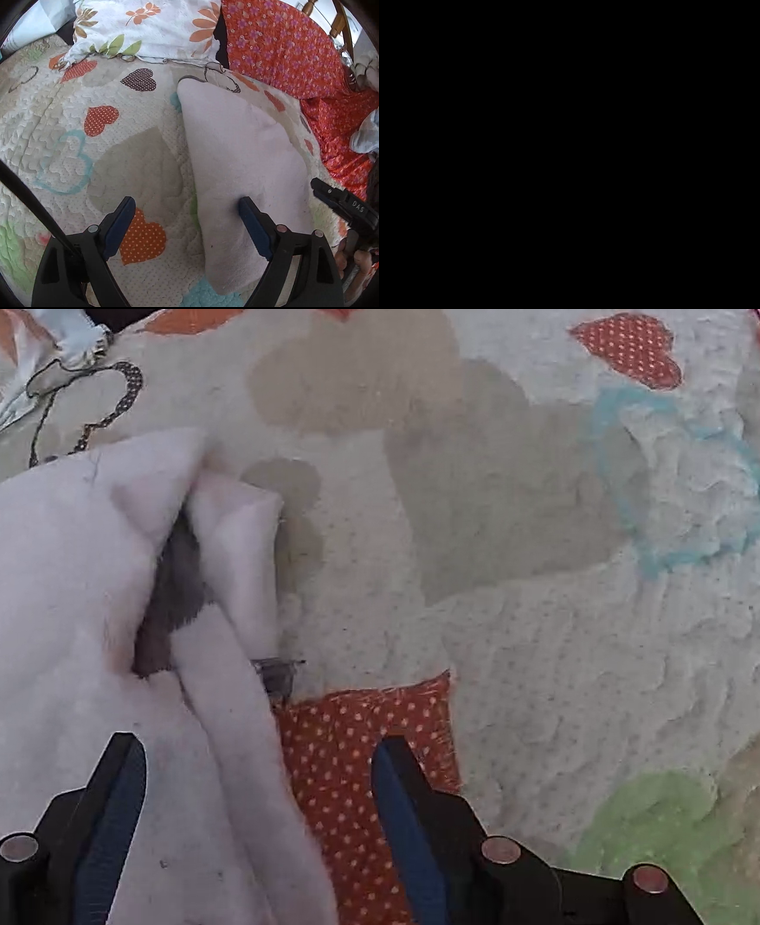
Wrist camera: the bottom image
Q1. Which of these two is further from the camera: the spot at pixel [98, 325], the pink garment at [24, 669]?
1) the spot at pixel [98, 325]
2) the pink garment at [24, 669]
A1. 1) the spot at pixel [98, 325]

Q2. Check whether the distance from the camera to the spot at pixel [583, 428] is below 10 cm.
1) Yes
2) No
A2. 2) No

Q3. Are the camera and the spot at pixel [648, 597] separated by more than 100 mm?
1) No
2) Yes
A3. 2) Yes

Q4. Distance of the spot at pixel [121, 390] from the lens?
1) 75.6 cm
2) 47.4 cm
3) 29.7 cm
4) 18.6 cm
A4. 3) 29.7 cm

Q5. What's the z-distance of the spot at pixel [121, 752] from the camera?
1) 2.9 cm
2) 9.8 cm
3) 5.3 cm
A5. 2) 9.8 cm

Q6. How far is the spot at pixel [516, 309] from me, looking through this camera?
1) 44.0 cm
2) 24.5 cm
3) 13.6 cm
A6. 2) 24.5 cm

